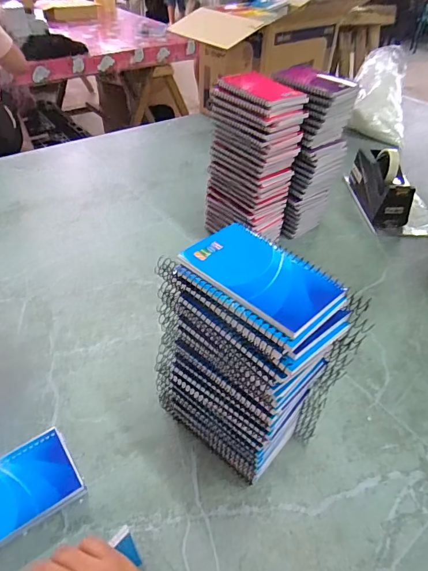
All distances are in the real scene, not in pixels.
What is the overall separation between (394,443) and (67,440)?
414mm

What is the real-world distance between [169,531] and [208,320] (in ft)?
0.80

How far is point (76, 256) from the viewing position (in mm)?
742

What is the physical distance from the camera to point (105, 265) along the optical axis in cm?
72.4

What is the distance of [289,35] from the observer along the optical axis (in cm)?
103.3

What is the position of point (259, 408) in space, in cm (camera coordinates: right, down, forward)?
(4.2, 11.4, 35.7)

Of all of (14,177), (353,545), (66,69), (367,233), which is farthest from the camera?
(66,69)

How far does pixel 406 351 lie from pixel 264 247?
1.216 feet

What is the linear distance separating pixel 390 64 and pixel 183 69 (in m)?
1.40

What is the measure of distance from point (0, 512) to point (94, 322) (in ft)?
0.94

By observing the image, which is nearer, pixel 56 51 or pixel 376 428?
pixel 376 428

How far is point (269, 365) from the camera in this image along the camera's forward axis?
1.019 ft

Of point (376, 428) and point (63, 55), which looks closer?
point (376, 428)

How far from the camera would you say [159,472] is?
45.5 cm

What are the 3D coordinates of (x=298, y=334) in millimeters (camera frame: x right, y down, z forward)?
(64, 37, 290)

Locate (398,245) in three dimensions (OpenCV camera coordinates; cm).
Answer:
(38.9, -8.3, 81.4)

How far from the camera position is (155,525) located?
0.42 metres

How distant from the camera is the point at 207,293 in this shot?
1.080ft

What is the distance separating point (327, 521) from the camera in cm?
42.4

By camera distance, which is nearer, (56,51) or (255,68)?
(255,68)

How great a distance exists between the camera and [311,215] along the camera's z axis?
0.79 metres

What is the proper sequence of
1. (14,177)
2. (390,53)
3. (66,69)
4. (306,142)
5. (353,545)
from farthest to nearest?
1. (66,69)
2. (390,53)
3. (14,177)
4. (306,142)
5. (353,545)

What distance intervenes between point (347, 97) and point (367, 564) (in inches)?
25.45
